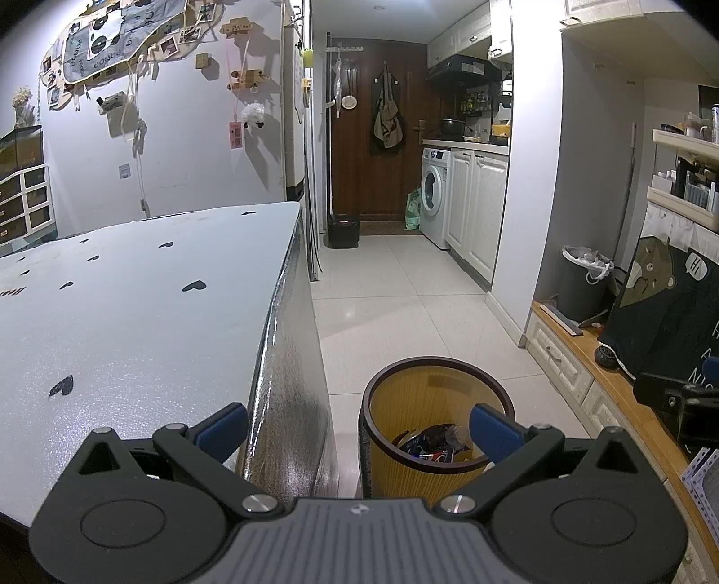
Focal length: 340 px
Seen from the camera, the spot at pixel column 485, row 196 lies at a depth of 1810mm.
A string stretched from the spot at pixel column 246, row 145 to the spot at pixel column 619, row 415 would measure 1598mm.
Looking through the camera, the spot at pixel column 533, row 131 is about 1174mm away.
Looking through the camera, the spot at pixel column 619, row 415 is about 844mm away.
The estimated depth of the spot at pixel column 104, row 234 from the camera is 578mm.
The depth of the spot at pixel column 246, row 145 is 1027mm.
